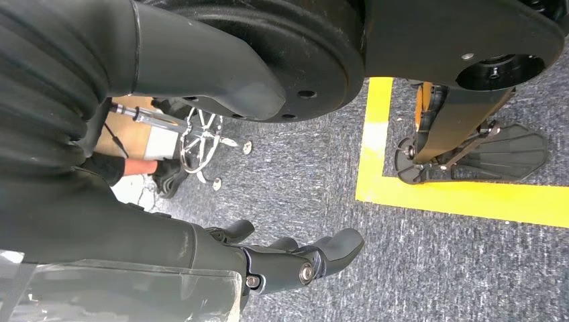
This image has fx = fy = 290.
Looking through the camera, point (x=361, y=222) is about 75.2 cm away.
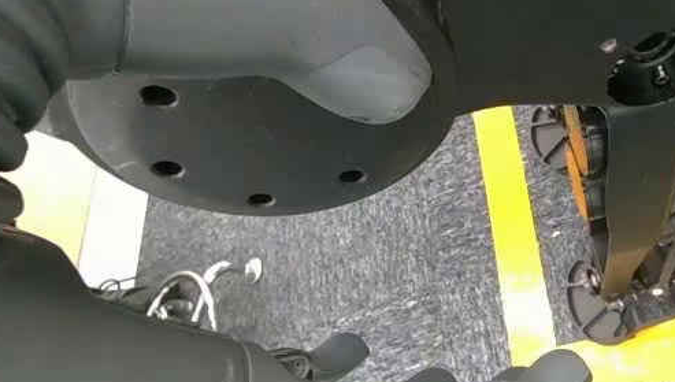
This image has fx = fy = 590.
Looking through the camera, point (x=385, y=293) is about 100.9 cm away.
